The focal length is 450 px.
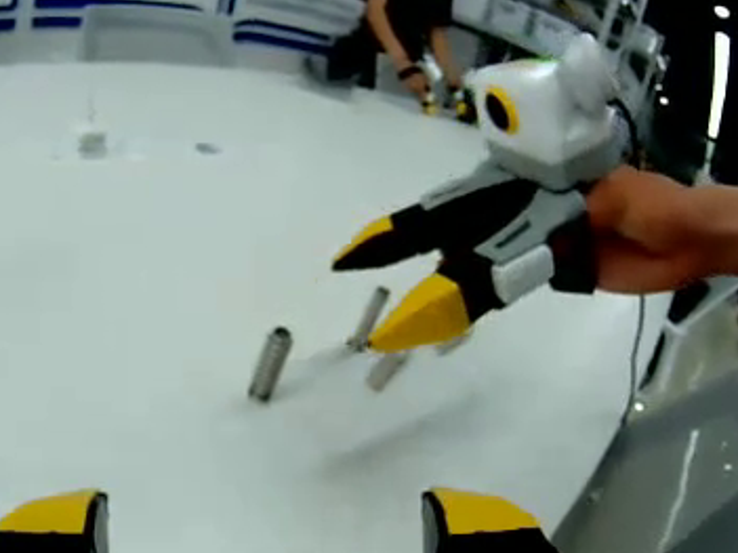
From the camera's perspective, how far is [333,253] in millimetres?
464

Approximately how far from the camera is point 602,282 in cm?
25.6

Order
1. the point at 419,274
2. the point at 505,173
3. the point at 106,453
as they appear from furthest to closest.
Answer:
the point at 419,274, the point at 505,173, the point at 106,453

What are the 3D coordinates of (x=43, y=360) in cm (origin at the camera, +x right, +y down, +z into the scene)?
(-20.3, 5.4, 22.4)

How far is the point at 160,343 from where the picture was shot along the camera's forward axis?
0.918 feet

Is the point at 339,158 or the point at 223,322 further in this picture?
the point at 339,158

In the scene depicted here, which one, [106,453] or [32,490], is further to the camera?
[106,453]

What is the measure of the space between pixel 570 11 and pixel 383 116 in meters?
3.166

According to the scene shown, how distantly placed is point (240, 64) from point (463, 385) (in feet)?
7.987

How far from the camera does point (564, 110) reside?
203 millimetres

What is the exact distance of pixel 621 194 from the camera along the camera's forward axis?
0.719ft

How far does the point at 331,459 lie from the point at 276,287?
170 mm

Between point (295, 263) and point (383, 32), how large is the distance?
4.271 ft

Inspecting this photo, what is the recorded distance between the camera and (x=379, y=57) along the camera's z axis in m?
1.541

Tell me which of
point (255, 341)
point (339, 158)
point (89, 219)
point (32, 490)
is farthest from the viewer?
point (339, 158)

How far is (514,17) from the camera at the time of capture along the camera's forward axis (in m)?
2.378

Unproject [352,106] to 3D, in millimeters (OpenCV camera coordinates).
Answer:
(-29, -458, 1148)

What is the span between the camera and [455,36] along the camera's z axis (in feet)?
10.040

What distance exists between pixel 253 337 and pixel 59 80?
2.441ft

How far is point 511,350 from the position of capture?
44.7 cm

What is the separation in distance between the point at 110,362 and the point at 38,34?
2083 millimetres

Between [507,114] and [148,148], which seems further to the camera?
[148,148]

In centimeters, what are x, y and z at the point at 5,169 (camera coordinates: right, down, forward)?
(-39.6, -12.8, 36.4)
